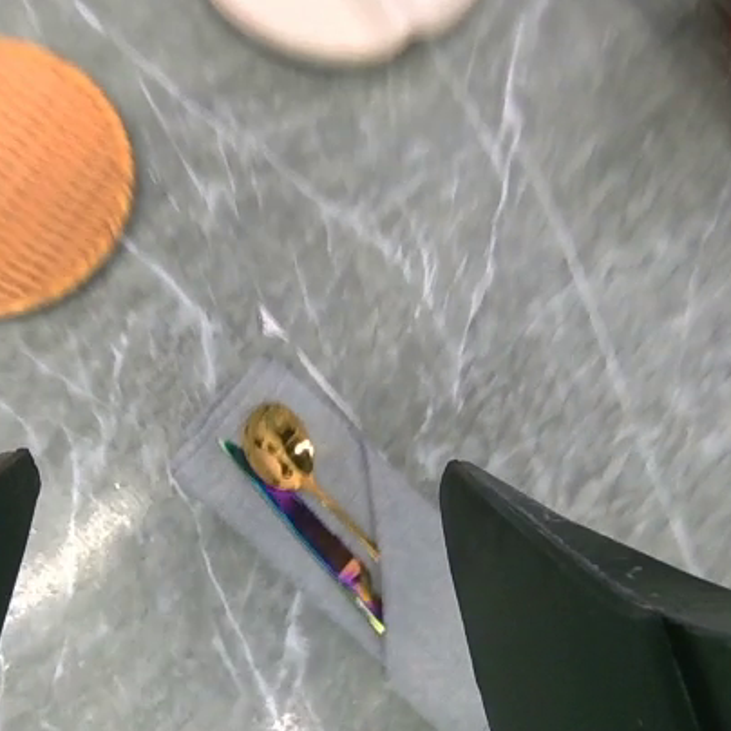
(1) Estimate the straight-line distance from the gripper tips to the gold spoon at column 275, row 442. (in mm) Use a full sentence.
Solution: The gold spoon at column 275, row 442 sits 253 mm from the gripper's fingertips.
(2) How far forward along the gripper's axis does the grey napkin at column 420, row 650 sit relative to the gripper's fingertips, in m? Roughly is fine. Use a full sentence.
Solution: The grey napkin at column 420, row 650 lies ahead of the gripper tips, along the gripper axis, by 0.06 m.
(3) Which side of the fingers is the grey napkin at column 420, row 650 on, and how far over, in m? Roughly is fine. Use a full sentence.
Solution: The lateral move that lines the hand up with the grey napkin at column 420, row 650 is 0.09 m to the right.
